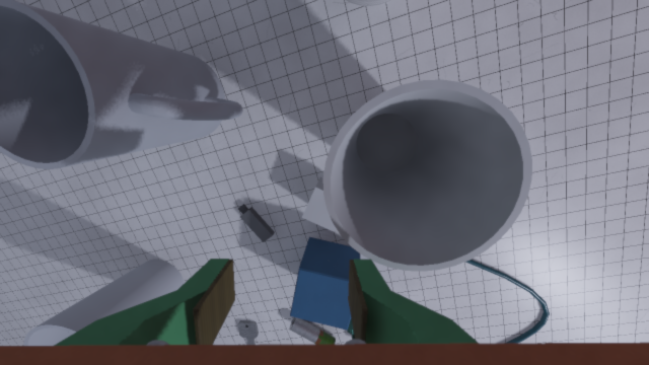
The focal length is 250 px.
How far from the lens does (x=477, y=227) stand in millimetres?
108

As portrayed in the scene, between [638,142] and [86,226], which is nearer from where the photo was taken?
[638,142]

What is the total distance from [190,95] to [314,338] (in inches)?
9.98

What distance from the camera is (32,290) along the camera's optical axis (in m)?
0.305

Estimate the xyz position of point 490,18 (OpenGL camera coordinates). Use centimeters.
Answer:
(11.5, 11.4, -17.2)

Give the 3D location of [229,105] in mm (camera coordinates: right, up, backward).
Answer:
(-56, 45, -146)

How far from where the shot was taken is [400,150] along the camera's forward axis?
7.92 inches

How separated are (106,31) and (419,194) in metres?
0.192

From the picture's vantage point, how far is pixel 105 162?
0.786 feet

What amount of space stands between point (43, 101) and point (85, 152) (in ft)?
0.214

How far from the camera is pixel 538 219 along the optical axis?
21.0 cm

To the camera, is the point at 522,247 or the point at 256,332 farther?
the point at 256,332

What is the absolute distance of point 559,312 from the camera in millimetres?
234

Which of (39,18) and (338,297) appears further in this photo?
(338,297)

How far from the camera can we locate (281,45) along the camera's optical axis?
0.191 metres

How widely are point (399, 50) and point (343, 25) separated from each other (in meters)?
0.045

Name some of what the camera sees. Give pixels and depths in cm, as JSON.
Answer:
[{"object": "cup", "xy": [427, 175], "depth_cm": 16.7}, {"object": "battery", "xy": [310, 332], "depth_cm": 26.0}, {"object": "mug", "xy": [111, 86], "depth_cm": 11.0}, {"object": "plug", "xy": [256, 223], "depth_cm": 23.3}, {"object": "block", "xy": [318, 208], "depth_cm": 19.7}]

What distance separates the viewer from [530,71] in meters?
0.178
